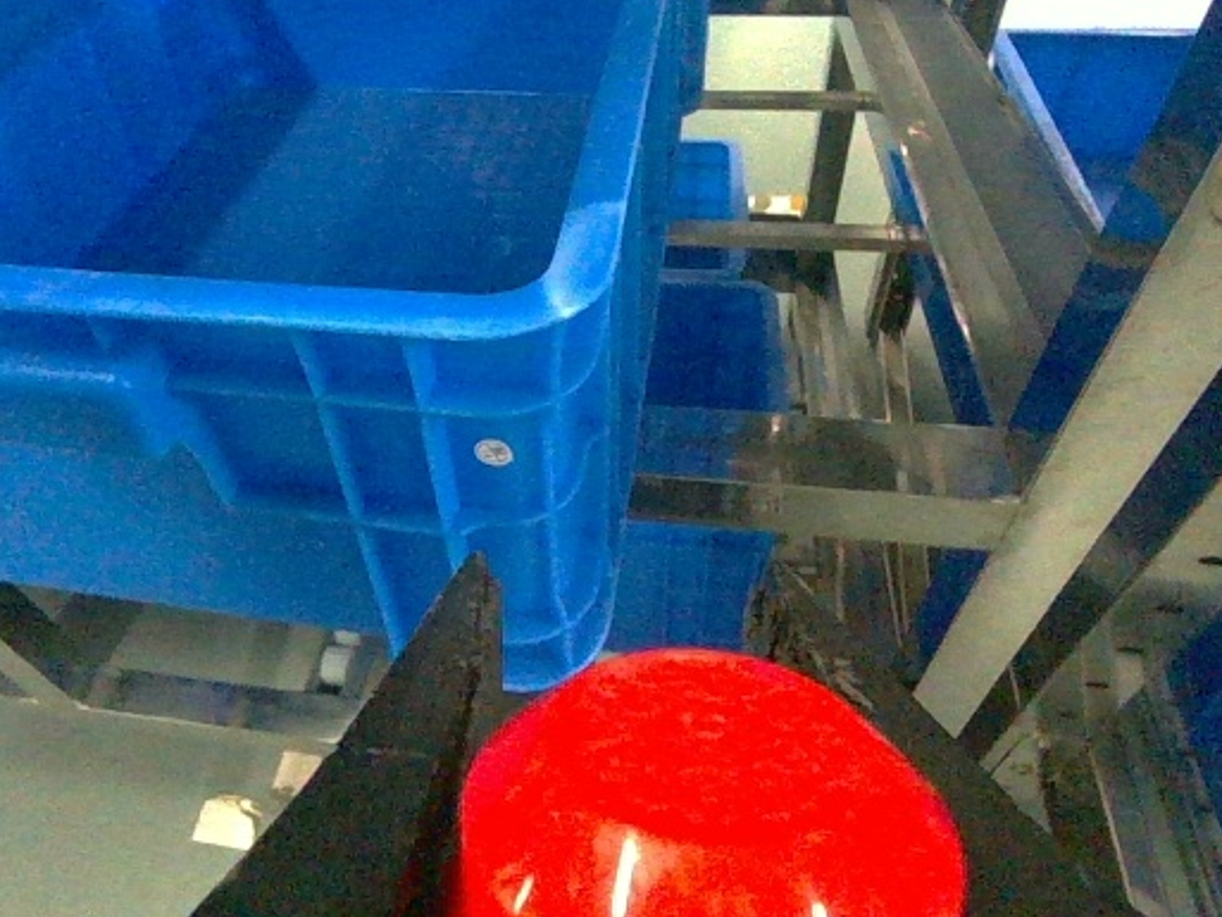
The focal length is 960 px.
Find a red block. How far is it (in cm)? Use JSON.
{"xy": [701, 789], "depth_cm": 6.1}
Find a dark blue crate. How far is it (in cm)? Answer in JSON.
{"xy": [239, 182], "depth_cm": 57.9}
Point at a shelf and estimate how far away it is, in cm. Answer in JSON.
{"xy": [1094, 422], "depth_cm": 34.0}
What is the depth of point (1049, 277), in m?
0.483
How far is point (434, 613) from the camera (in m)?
0.085
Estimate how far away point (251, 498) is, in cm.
26.8
